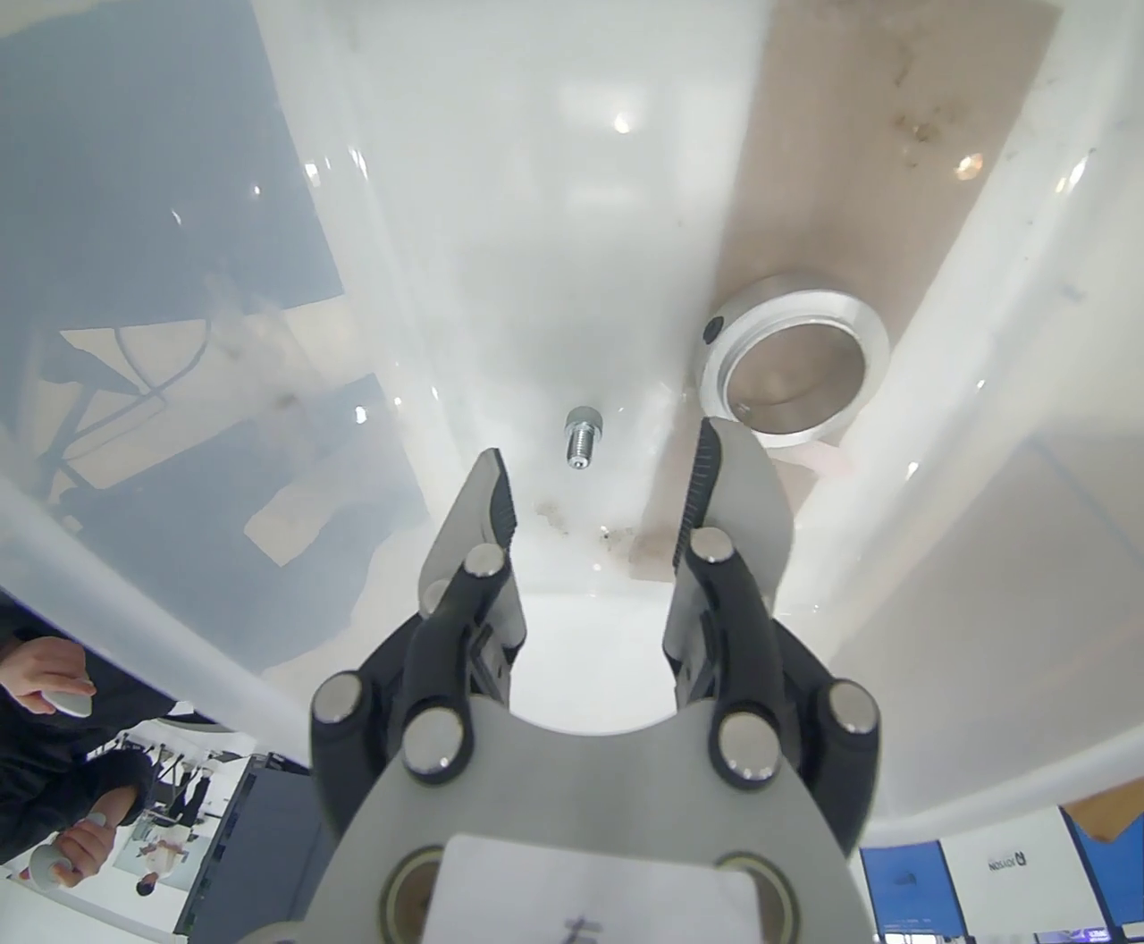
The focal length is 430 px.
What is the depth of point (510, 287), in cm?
11.5
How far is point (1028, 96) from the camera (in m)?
0.082
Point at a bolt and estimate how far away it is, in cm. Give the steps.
Pixel: (580, 432)
Edges: (573, 468), (589, 406)
Size in pixels = sqrt((589 - 573)**2 + (468 - 406)**2) = 64 px
True size ~ 2.2 cm
Depth = focal length * true size / size in pixels = 430 * 2.2 / 64 = 14.8 cm
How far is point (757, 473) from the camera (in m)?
0.097
